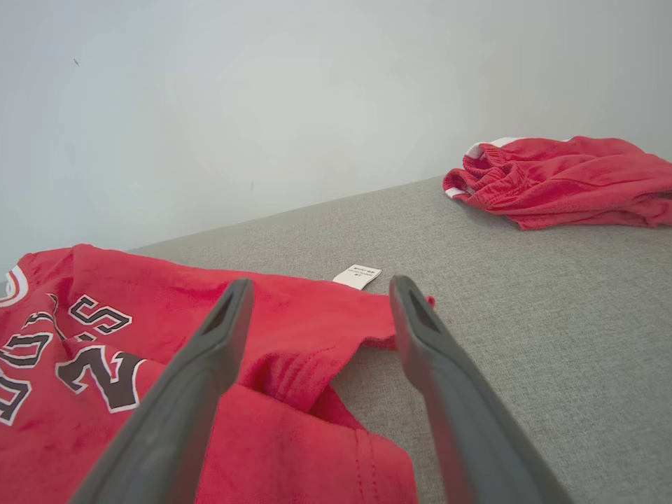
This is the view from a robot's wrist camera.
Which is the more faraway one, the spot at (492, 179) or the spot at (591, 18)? spot at (591, 18)
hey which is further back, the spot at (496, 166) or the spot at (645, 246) spot at (496, 166)
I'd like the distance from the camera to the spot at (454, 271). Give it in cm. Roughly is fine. 25
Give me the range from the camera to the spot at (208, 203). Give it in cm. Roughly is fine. 62
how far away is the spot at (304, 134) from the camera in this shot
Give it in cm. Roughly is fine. 57
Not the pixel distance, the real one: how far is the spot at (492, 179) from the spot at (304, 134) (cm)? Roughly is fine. 36
